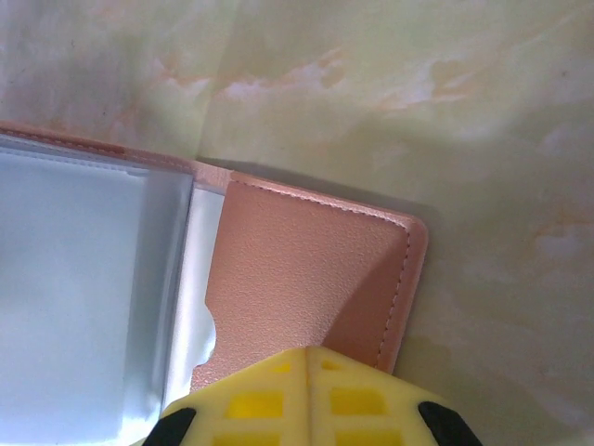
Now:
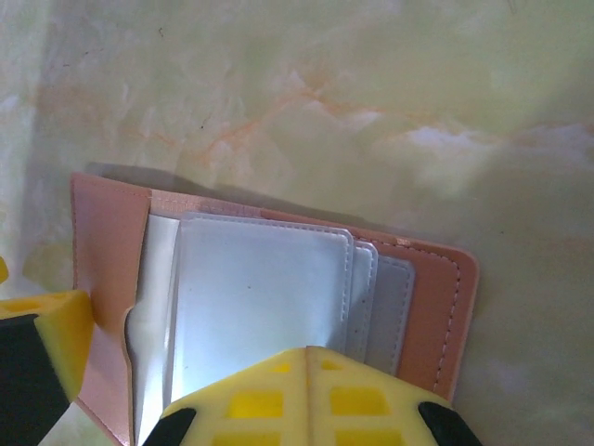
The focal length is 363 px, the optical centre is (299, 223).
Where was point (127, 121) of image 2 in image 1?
[55, 119]
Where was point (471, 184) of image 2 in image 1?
[263, 118]
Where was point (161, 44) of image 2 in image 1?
[73, 53]
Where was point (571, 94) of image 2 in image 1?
[308, 43]
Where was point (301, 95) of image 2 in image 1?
[162, 75]
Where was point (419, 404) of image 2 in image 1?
on the gripper
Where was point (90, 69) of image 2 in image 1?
[27, 81]
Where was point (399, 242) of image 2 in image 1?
moved
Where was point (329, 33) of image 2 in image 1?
[175, 26]
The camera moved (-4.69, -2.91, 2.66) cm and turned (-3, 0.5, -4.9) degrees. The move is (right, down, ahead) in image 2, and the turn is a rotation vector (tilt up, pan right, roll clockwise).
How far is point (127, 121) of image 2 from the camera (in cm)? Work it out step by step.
Match in image 1: (55, 119)
Lens distortion: small
With the camera's turn undone = (55, 119) rotated by (3, -0.5, 4.9) degrees = (57, 76)
Disparity in x = 57 − 127 = -70 px
Pixels from centre = 57 − 299 = -242 px
Depth = (focal length × move right − pixels from centre × move ahead) / disparity = (363 × (-4.69) − (-242) × 2.66) / (-70) = (-1702.47 − (-643.72)) / (-70) = -1058.75 / (-70) = 15.1 cm
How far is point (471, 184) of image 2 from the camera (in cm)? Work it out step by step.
Match in image 1: (263, 118)
Lens distortion: small
With the camera's turn undone = (263, 118) rotated by (3, -0.5, 4.9) degrees = (269, 94)
Disparity in x = 269 − 471 = -202 px
Pixels from centre = 269 − 299 = -30 px
Depth = (focal length × move right − pixels from centre × move ahead) / disparity = (363 × (-4.69) − (-30) × 2.66) / (-202) = (-1702.47 − (-79.8)) / (-202) = -1622.67 / (-202) = 8.0 cm
